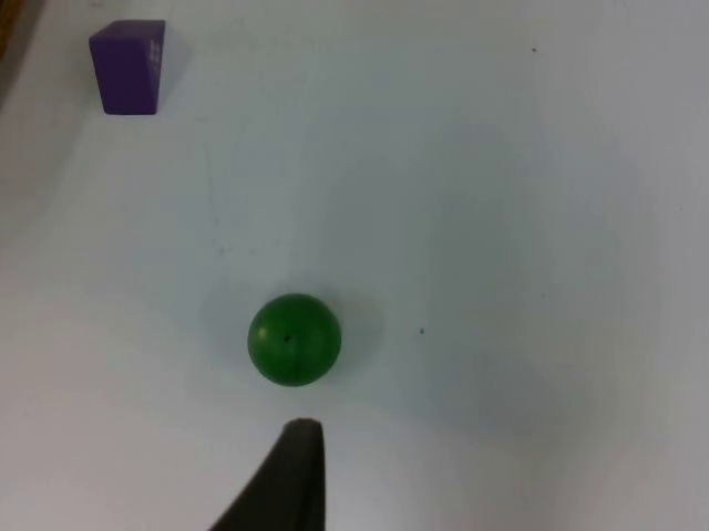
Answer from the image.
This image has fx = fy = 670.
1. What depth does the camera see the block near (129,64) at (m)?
The range from the camera to the block near (129,64) is 0.361 metres.
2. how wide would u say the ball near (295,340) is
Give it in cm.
Measured across, the ball near (295,340) comes to 4.5 centimetres.
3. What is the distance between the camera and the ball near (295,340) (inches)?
From where the picture was taken, the ball near (295,340) is about 12.2 inches away.
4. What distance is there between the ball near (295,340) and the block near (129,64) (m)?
A straight line from the ball near (295,340) to the block near (129,64) would be 0.177 metres long.
